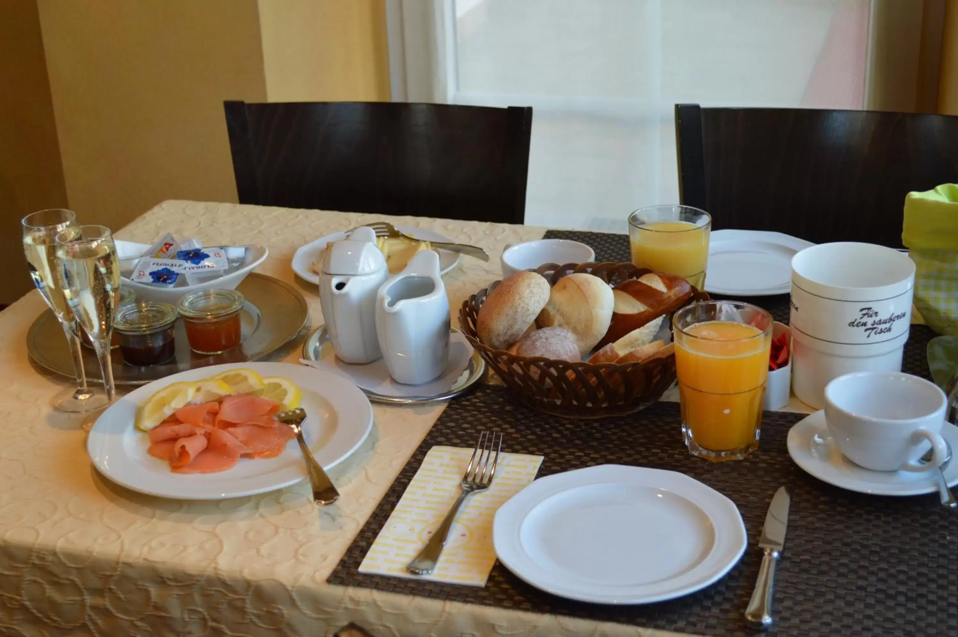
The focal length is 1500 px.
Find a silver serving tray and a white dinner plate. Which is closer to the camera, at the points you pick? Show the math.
Silver serving tray: pixel (257, 320), depth ≈ 161.5 cm
White dinner plate: pixel (249, 474), depth ≈ 129.7 cm
Compare the depths: 129.7 < 161.5
Closer: white dinner plate
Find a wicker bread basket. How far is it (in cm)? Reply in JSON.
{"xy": [578, 377], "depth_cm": 132.8}
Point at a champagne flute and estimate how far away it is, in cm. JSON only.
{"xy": [56, 299], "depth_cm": 139.6}
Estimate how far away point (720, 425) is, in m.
1.301
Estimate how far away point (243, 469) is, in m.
1.308
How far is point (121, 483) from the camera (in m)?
1.278
